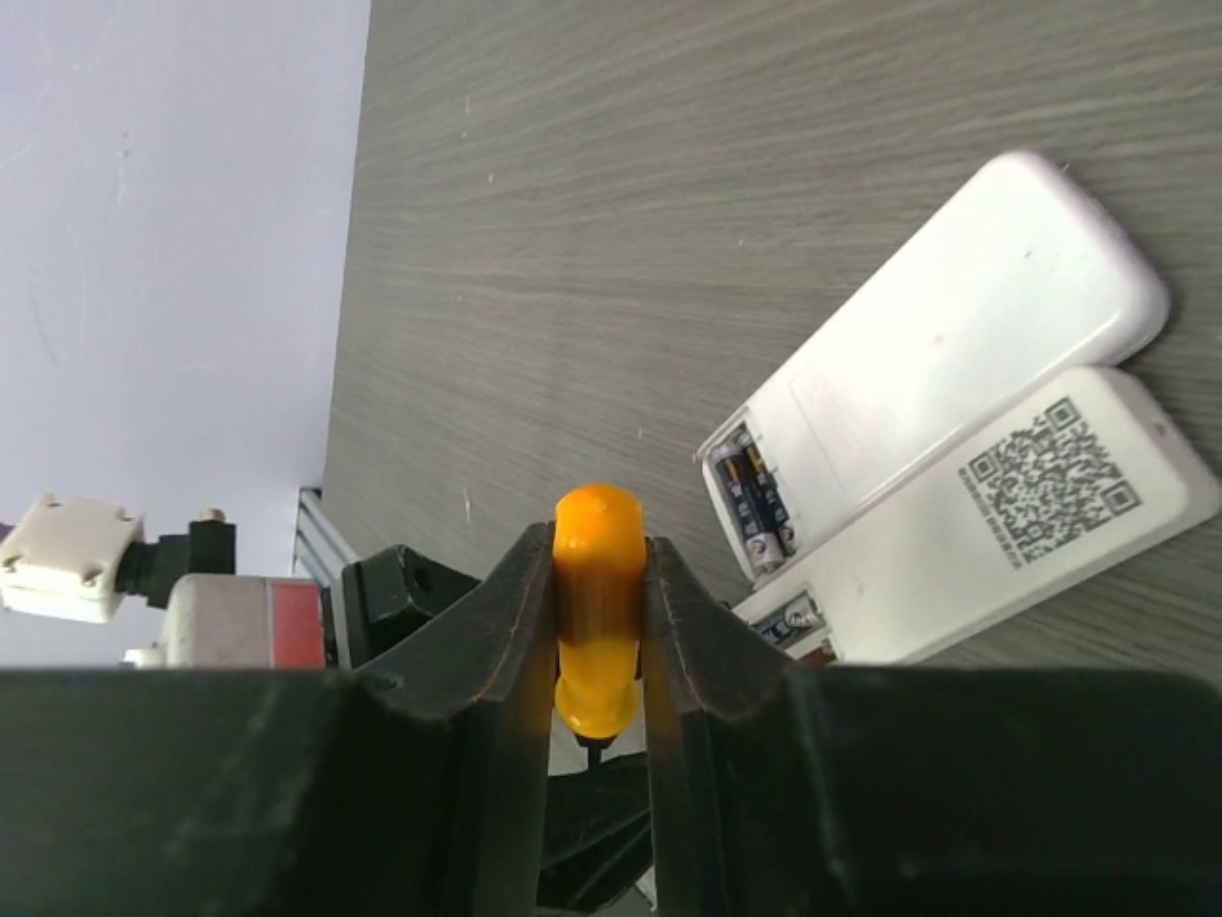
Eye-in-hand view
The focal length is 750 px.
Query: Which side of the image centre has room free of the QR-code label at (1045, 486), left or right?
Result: left
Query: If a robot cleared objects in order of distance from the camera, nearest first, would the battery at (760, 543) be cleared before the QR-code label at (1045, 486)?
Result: no
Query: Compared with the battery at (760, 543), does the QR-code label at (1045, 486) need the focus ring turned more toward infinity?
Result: no
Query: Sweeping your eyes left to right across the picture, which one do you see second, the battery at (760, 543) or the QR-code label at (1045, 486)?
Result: the QR-code label
